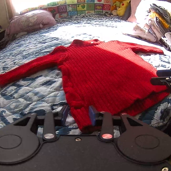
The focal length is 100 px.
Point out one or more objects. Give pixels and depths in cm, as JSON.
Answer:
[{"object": "alphabet mat", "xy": [84, 7], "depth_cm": 139.1}, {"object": "lilac pillow", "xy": [30, 22], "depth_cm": 88.1}, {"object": "red ribbed sweater", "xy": [104, 73], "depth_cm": 25.0}, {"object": "blue-and-white quilt", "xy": [18, 95], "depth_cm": 21.6}]

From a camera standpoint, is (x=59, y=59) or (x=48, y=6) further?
(x=48, y=6)

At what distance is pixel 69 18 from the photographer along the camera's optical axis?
1.415 meters

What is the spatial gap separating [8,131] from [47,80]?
0.213 meters

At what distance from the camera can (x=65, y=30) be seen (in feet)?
2.470

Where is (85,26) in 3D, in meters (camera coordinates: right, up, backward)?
(0.008, 0.559, -0.815)

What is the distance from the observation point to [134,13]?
41.49 inches

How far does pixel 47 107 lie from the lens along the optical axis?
19.1 cm

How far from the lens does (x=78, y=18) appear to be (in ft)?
4.576

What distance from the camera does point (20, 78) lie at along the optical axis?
26.4 centimetres

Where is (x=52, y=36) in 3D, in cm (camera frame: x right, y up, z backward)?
(-24.2, 36.6, -63.1)

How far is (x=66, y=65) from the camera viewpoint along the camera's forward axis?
27.4cm

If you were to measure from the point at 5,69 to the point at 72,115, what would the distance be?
405 mm

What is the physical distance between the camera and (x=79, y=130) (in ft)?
0.514

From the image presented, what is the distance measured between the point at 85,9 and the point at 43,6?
762 mm

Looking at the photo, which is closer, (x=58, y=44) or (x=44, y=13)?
(x=58, y=44)

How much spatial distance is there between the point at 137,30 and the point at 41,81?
24.82 inches

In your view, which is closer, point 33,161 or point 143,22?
point 33,161
